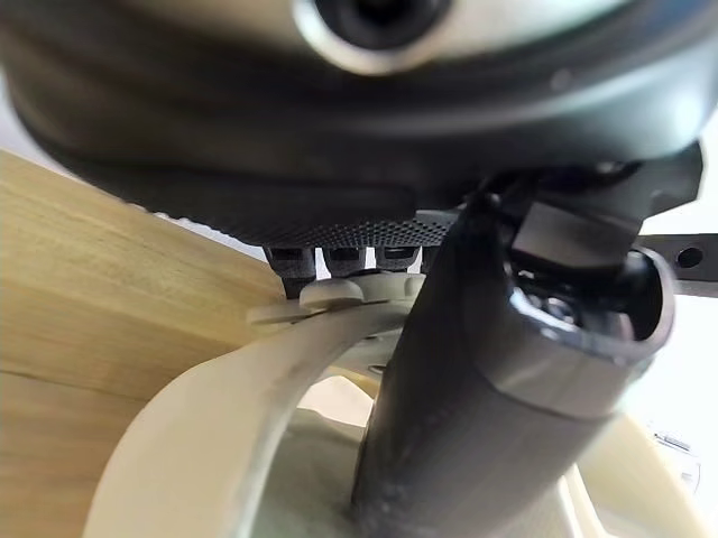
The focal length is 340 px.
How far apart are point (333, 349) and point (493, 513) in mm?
48

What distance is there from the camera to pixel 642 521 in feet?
0.419

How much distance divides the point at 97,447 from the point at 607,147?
17.1 centimetres

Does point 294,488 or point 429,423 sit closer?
point 429,423

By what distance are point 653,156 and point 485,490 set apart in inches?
2.61

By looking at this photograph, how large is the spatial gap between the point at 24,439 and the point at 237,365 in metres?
0.093

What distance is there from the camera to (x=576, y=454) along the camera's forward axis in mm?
61

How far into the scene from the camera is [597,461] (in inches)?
5.44

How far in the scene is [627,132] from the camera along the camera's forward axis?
5.2 centimetres

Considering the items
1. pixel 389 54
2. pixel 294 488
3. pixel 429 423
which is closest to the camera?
pixel 389 54

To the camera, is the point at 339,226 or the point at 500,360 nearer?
the point at 500,360

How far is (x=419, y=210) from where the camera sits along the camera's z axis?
0.067m

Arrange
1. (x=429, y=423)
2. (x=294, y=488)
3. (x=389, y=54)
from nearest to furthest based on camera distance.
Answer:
(x=389, y=54)
(x=429, y=423)
(x=294, y=488)

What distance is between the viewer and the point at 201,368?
0.289 ft

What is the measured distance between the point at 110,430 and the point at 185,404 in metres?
0.079

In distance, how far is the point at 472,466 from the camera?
6.4 centimetres

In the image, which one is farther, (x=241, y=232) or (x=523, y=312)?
(x=241, y=232)

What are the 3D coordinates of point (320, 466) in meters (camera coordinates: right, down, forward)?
(-0.017, 0.055, 0.102)

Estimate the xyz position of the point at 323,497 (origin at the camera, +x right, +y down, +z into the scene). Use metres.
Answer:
(-0.015, 0.059, 0.094)

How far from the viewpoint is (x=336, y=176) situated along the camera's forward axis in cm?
5.6

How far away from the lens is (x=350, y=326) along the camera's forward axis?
0.299 ft

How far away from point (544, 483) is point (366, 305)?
60mm

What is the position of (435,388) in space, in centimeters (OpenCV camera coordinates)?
(1.1, 2.0, 6.3)
